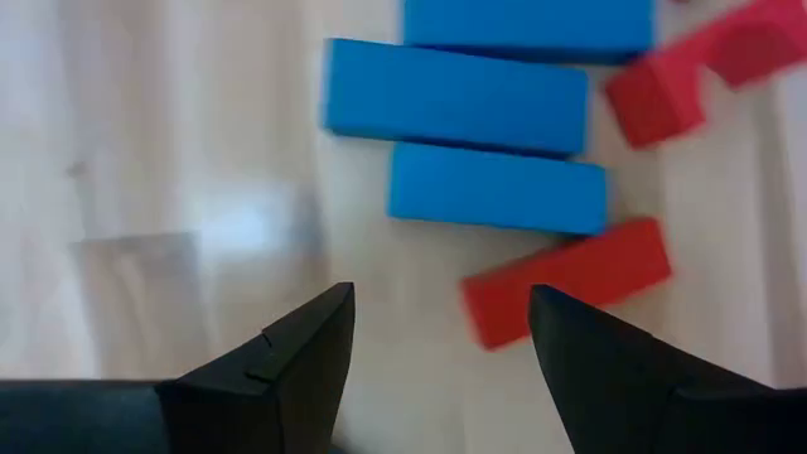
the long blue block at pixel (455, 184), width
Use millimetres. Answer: Approximately 25 mm.
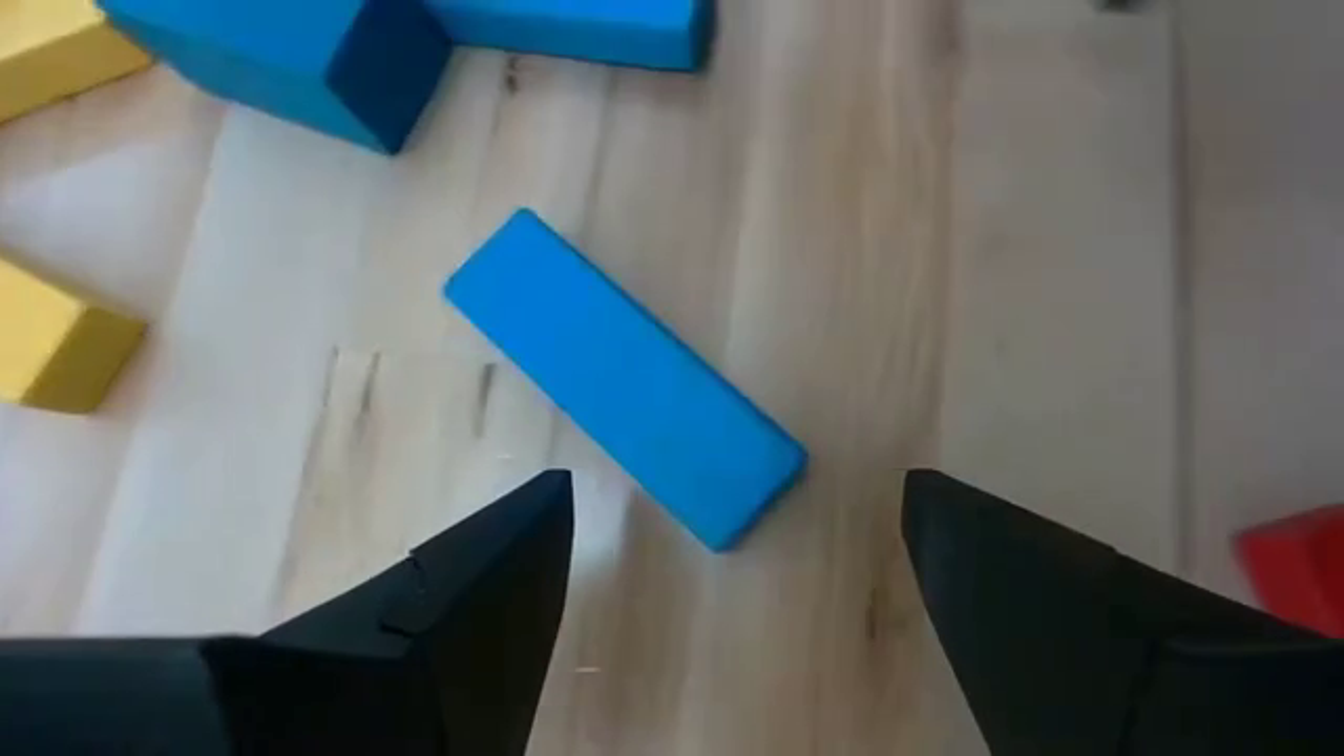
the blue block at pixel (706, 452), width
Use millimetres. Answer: Approximately 24 mm.
